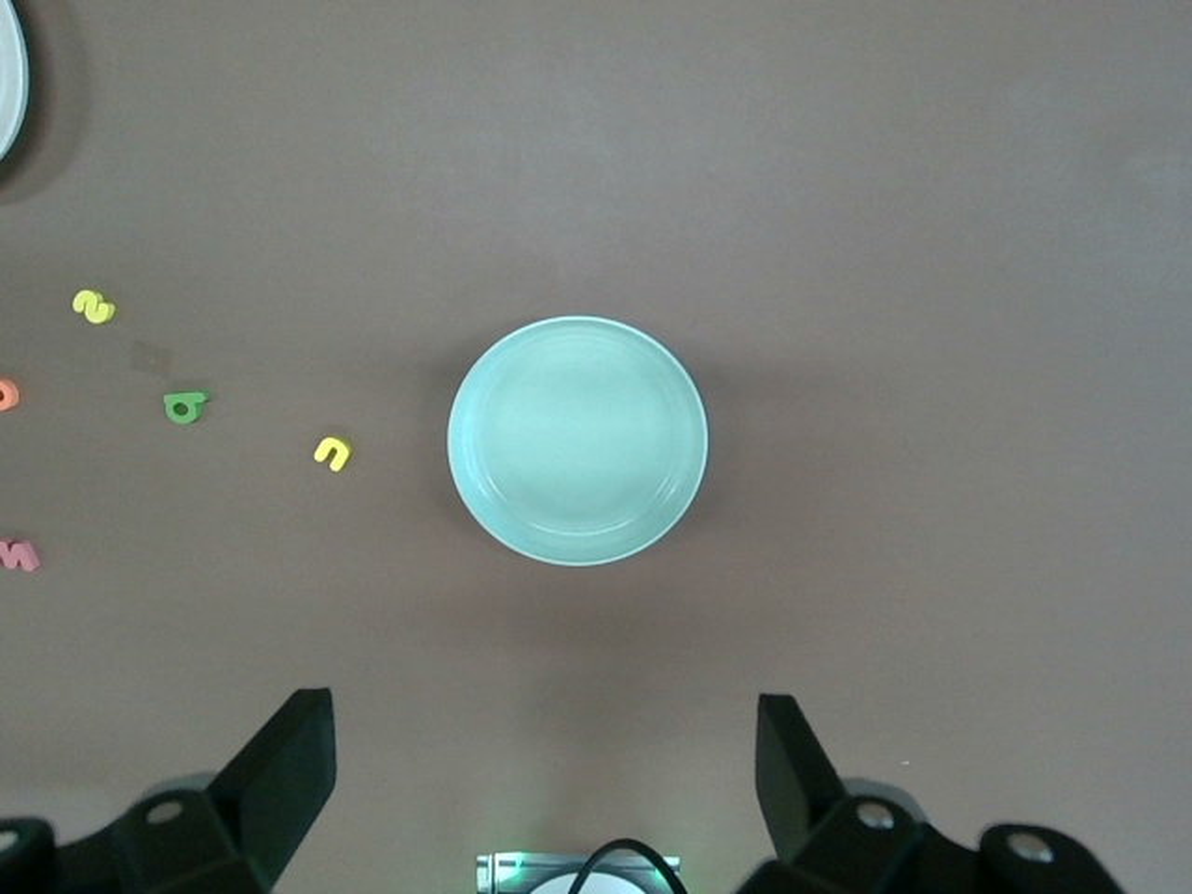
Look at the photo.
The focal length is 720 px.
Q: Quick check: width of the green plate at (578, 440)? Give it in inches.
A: 7.8in.
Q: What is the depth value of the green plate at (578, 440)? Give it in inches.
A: 22.5in.
